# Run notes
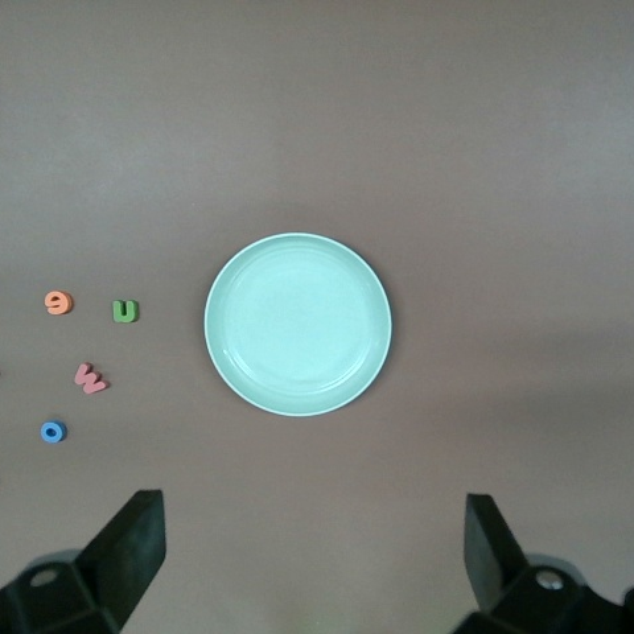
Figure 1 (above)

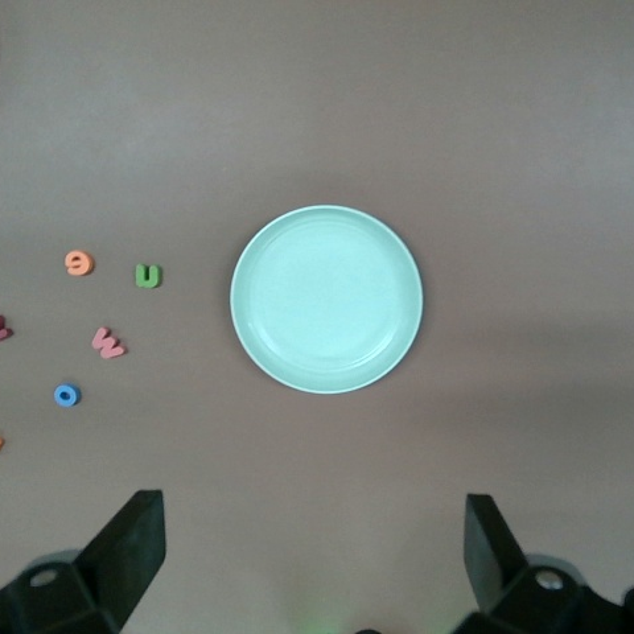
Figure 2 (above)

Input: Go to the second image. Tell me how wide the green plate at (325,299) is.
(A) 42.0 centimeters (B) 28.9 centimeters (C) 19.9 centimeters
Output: C
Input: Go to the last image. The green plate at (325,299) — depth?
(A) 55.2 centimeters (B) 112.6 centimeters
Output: A
